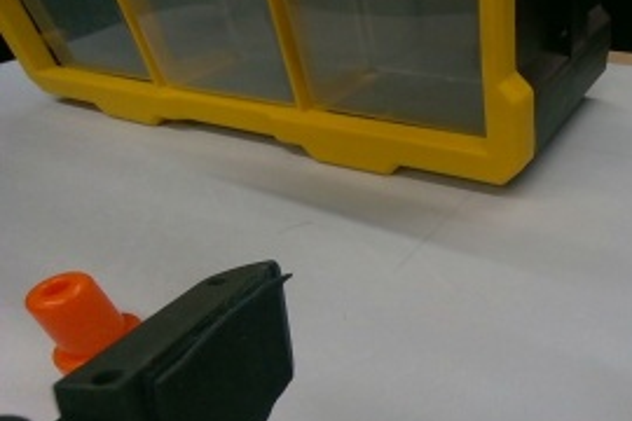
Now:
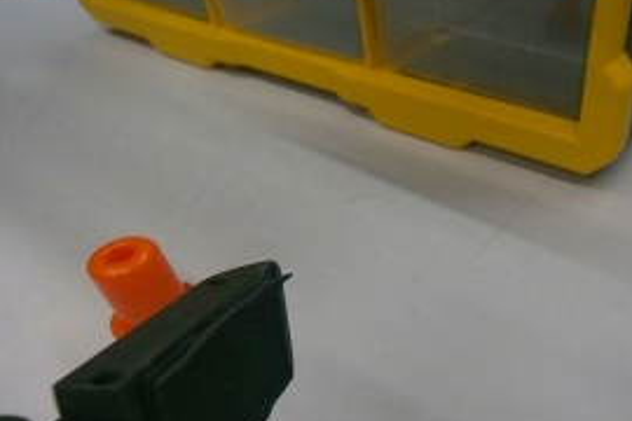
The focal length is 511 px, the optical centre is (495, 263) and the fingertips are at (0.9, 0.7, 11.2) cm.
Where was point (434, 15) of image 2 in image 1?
[360, 57]
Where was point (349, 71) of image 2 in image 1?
[283, 114]
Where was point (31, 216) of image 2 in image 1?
out of view
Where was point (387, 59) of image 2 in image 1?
[316, 100]
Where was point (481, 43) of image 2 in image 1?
[406, 78]
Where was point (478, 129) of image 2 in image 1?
[402, 154]
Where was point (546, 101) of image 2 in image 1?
[462, 123]
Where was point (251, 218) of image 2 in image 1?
[192, 254]
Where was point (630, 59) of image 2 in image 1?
[522, 77]
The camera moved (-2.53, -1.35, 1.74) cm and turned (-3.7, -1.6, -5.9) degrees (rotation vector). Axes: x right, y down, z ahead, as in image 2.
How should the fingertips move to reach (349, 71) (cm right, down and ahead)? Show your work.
In image 1: (283, 114)
Lens distortion: small
Corrected for the turn = (283, 114) rotated by (3.7, 1.6, 5.9) degrees = (313, 59)
Shift in x = 313 − 349 = -36 px
Pixels from centre = 313 − 495 = -182 px
Depth = (focal length × move right − pixels from centre × move ahead) / shift = (511 × (-2.53) − (-182) × 1.74) / (-36) = (-1292.83 − (-316.68)) / (-36) = -976.15 / (-36) = 27.1 cm
Right of the camera ≈ -7.7 cm
Down from the camera ≈ -10.3 cm
From the fingertips = (right, down, depth) − fingertips = (-7.7, -10.3, 27.1) − (0.9, 0.7, 11.2) = (-8.6, -11.0, 15.9) cm
Is that point where the fingertips would close? no
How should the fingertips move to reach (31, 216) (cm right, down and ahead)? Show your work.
In image 1: out of view, so can't triangulate
Estimated depth ≈ 20.7 cm
Right of the camera ≈ -19.0 cm
Down from the camera ≈ -1.9 cm
From the fingertips = (right, down, depth) − fingertips = (-19.0, -1.9, 20.7) − (0.9, 0.7, 11.2) = (-19.9, -2.6, 9.5) cm
Is that point where the fingertips would close? no
